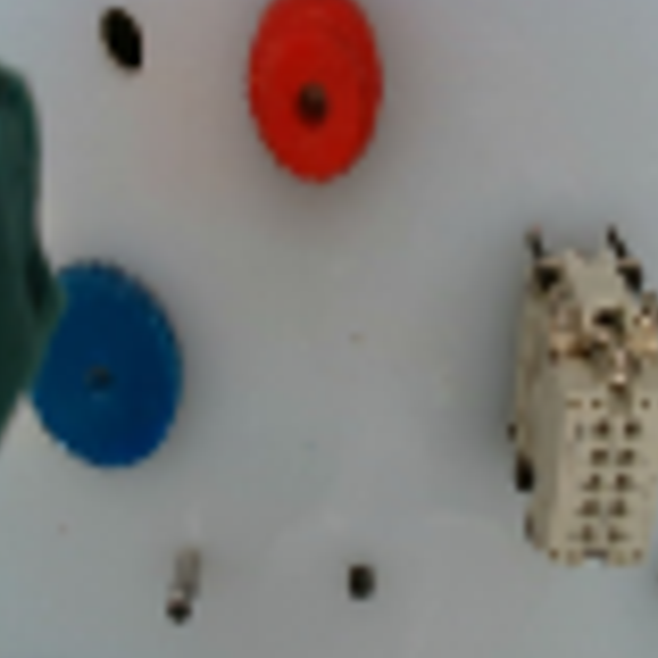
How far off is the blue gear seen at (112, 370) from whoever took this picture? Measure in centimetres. 31.1 centimetres
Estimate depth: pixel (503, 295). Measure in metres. 0.306 metres
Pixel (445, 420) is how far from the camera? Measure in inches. 12.8 inches
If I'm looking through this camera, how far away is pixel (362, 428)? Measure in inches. 12.9 inches
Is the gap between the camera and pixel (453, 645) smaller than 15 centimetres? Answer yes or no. No
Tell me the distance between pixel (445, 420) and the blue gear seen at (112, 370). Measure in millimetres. 174 millimetres
